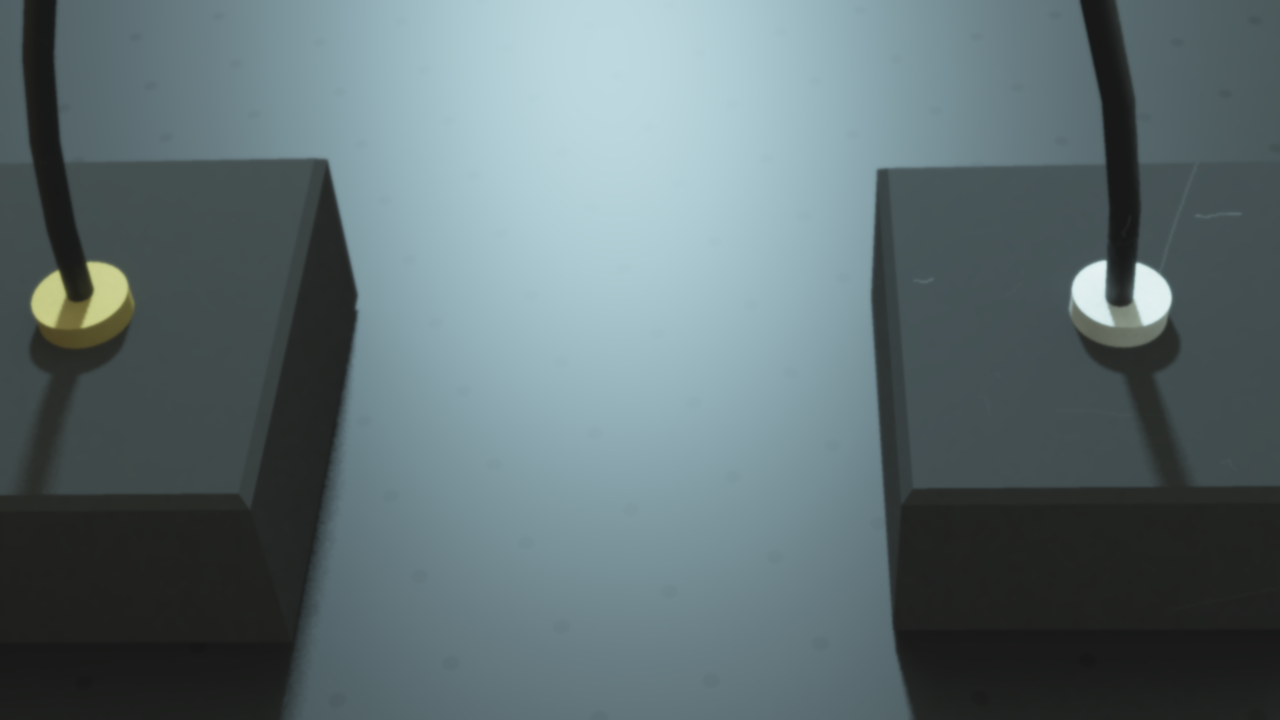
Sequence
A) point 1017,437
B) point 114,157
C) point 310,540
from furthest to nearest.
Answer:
point 114,157, point 310,540, point 1017,437

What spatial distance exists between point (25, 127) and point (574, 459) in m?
0.18

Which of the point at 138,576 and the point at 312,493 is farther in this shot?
the point at 312,493

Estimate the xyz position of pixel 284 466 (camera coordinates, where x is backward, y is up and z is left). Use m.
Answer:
(-0.355, -0.019, 0.065)

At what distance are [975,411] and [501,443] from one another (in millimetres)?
102

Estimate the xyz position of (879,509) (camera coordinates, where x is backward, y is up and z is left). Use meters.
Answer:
(-0.376, -0.029, -0.046)

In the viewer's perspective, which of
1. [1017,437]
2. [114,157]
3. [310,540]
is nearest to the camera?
[1017,437]

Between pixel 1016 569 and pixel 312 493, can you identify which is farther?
pixel 312 493

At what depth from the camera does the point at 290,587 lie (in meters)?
0.36

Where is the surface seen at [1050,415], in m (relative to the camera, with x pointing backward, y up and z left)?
(-0.337, -0.010, -0.071)

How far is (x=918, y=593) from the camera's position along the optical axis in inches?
13.62

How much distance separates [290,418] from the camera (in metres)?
0.36

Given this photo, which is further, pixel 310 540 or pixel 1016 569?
pixel 310 540

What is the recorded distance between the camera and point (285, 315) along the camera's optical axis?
1.186 feet

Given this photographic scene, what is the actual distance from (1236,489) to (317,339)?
0.17m

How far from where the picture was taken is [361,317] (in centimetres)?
42.0

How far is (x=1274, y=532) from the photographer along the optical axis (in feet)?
1.08

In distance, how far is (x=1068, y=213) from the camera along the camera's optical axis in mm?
372

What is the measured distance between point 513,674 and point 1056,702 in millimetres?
97

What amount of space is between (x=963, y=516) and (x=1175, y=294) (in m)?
0.06

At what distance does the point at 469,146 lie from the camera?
45.7 cm

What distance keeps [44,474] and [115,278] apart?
44mm

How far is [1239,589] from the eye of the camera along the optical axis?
34.2 cm
